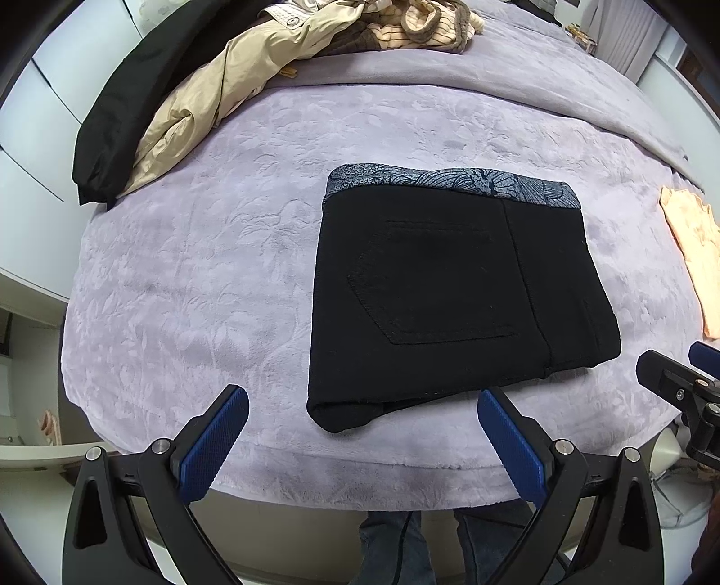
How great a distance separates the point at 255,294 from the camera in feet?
0.884

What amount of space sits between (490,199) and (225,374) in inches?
11.99

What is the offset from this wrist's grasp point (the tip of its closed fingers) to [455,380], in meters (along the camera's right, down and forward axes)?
(0.066, 0.019, 0.051)

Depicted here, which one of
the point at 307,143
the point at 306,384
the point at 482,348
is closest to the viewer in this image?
the point at 482,348

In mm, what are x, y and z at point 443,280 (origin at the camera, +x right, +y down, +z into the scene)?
(63, -17, 205)

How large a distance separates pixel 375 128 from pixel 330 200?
0.580ft

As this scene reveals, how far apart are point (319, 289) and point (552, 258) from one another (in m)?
0.208

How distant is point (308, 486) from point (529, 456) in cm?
21.7

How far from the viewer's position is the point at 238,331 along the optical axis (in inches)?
10.21

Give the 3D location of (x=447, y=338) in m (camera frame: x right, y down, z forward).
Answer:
(0.062, 0.025, 0.192)

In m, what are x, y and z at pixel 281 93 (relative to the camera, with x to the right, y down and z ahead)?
(-0.134, -0.352, 0.356)

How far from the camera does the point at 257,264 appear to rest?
0.278 m

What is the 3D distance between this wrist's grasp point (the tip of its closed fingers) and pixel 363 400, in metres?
0.059

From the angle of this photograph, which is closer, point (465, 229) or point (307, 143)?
point (465, 229)

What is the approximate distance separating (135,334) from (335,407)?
275 millimetres

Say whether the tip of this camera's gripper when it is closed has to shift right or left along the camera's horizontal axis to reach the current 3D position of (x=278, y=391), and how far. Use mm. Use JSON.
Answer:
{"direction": "left", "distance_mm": 76}

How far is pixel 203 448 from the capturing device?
6.9 centimetres

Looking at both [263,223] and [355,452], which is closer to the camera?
[355,452]

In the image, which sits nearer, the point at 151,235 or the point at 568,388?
the point at 568,388

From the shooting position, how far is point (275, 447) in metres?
0.223

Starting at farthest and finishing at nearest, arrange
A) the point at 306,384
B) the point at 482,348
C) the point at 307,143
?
the point at 307,143
the point at 306,384
the point at 482,348

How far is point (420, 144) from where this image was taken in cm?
31.7

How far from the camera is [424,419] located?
0.223m

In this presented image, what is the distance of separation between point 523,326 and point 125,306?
44.9 centimetres

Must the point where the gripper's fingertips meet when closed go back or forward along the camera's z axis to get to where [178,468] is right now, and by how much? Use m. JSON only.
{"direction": "back", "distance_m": 0.074}

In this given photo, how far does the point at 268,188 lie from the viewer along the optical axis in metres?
0.302

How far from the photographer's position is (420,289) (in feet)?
0.667
